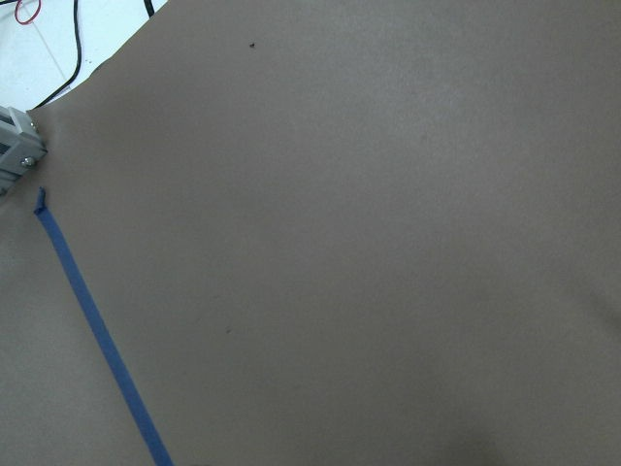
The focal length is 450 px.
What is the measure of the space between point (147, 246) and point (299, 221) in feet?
0.337

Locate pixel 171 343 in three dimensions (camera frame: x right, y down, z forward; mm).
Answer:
(-83, 66, 265)

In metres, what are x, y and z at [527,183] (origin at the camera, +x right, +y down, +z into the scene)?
(0.104, -0.024, 0.217)

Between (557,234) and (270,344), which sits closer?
(557,234)

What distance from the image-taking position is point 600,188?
0.679 ft

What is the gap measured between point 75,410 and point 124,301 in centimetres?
7.4

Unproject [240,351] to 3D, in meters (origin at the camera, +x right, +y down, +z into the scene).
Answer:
(-0.040, 0.067, 0.250)

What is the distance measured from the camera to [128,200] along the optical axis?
0.965 feet

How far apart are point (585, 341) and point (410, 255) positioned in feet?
0.277

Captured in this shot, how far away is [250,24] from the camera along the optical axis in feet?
0.944

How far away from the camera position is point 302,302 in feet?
0.798

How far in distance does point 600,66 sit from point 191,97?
0.231 m

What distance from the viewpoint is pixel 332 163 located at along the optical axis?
252mm

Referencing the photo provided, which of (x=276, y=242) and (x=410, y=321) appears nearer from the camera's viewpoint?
(x=410, y=321)

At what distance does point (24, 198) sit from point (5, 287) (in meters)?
0.065

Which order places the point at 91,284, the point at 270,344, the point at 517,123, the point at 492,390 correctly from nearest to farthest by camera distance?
1. the point at 492,390
2. the point at 517,123
3. the point at 270,344
4. the point at 91,284

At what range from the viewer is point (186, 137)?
288mm

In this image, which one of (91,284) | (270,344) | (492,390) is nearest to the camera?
(492,390)

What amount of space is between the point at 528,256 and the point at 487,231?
0.85 inches

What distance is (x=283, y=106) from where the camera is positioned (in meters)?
0.269

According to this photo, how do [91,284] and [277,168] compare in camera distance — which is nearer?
[277,168]

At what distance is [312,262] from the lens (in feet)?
0.805

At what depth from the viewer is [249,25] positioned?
11.33 inches
